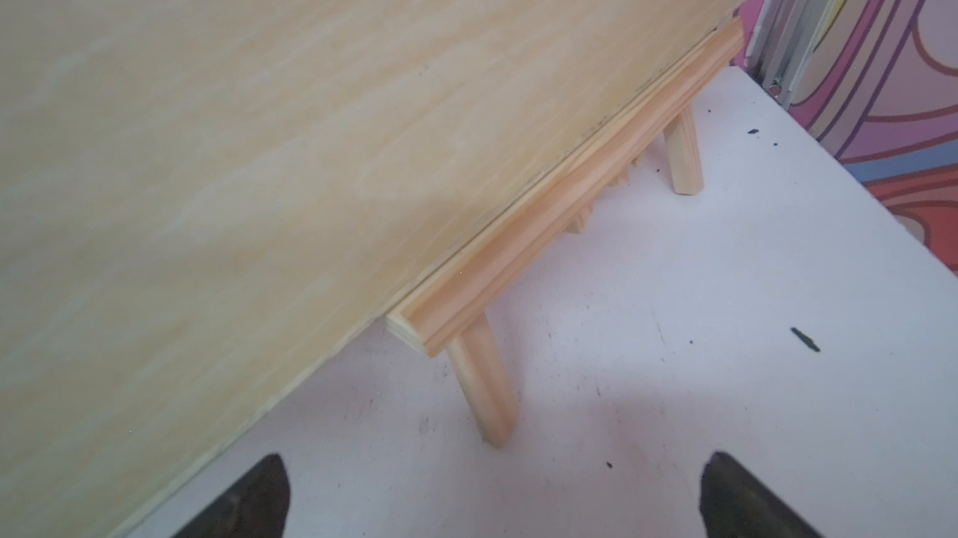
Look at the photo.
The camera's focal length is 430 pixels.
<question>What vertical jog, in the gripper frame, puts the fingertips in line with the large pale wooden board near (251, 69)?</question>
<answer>7.7 cm up.</answer>
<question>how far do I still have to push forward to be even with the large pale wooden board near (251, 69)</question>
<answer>Approx. 2.9 cm.</answer>
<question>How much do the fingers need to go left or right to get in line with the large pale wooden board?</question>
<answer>5.1 cm to the left.</answer>
